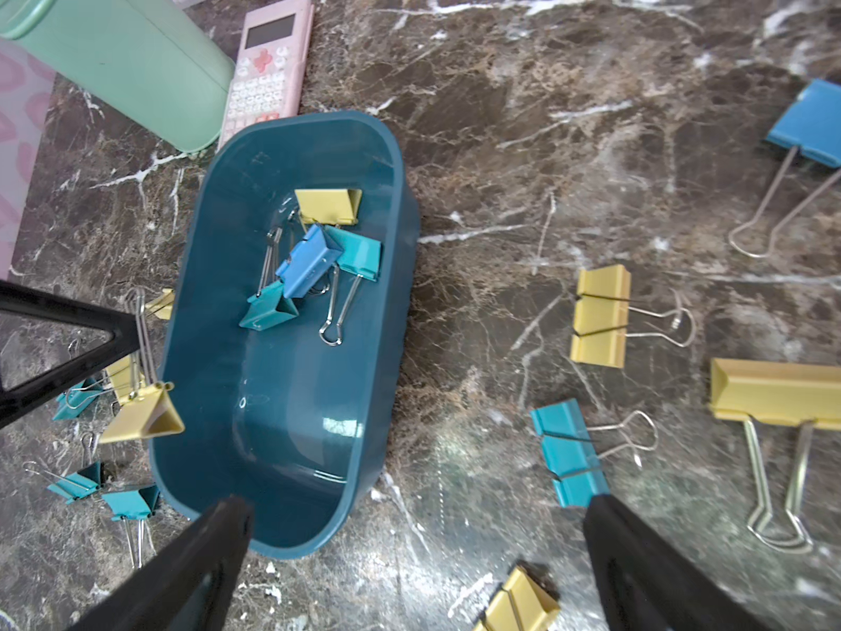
- After releasing the yellow clip at (145, 421), which way in the camera image should the wrist move to get to the teal clip at (568, 453), left or right?
= right
- Which piece, left or right, would the yellow clip at (145, 421) land in if the picture were sliced top to bottom at a point between the yellow clip at (145, 421) and the teal clip at (568, 453)?
= left
